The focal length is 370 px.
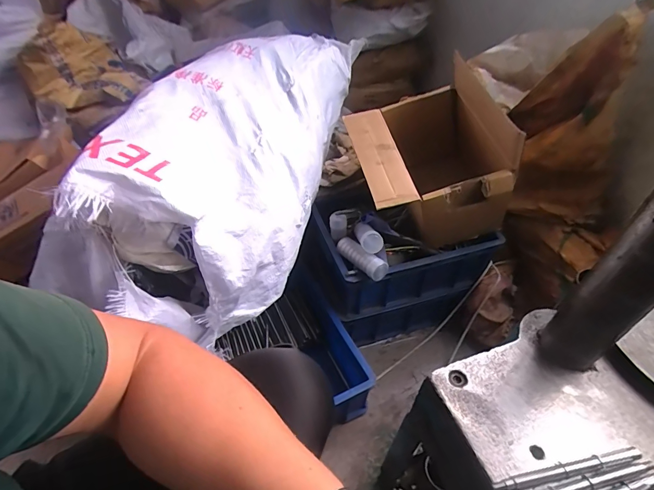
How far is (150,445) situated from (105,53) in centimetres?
141.8

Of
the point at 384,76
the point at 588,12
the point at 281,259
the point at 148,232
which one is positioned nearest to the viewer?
the point at 148,232

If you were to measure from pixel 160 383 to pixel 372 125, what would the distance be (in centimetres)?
73.3

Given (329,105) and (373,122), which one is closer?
(373,122)

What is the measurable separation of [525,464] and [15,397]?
0.440 metres

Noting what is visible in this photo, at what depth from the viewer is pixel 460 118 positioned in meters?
0.914

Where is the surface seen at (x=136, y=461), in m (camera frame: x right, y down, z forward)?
(-0.155, 0.176, 0.297)

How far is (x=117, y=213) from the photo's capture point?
559mm

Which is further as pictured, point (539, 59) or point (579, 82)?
point (539, 59)

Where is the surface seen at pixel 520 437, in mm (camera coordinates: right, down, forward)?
(209, 208, 395)

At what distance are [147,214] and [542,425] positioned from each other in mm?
593

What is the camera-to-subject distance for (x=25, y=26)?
1.089m

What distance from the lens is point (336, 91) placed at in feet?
3.287

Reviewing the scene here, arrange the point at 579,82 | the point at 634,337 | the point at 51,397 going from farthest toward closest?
the point at 579,82 > the point at 634,337 > the point at 51,397

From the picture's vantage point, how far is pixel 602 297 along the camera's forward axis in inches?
15.45

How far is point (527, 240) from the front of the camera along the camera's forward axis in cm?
95.2

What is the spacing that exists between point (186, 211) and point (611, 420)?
0.628 m

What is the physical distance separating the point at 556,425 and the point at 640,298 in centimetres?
16.2

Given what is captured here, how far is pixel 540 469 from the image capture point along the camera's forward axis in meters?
0.369

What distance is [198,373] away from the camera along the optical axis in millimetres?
303

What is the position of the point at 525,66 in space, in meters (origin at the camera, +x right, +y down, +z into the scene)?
(0.514, -0.462, 0.947)

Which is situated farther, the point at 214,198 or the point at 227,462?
the point at 214,198

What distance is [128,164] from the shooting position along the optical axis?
56.5cm
